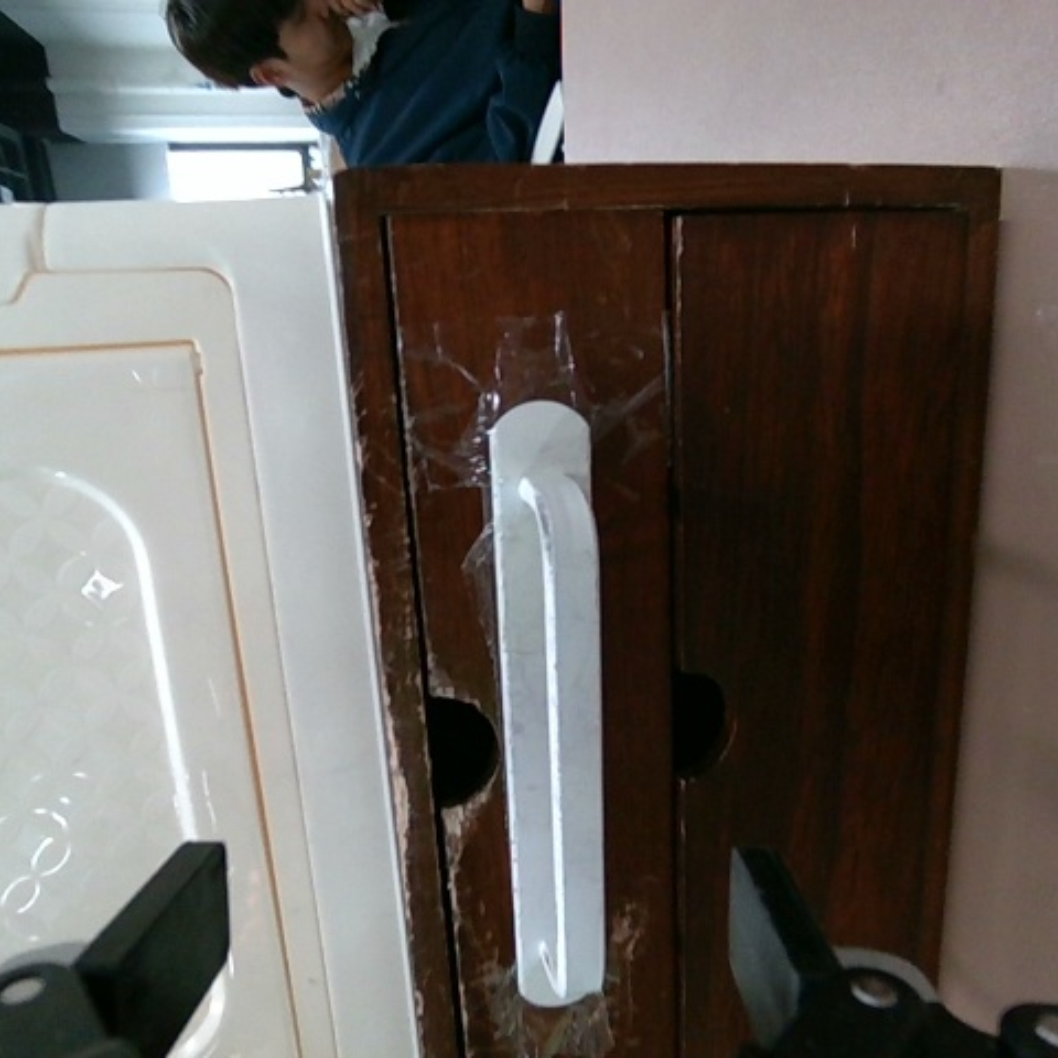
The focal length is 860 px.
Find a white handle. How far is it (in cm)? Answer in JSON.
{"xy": [541, 446], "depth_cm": 25.0}
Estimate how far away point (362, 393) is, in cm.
23.8
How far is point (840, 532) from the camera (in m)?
0.285
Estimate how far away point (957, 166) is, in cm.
26.3
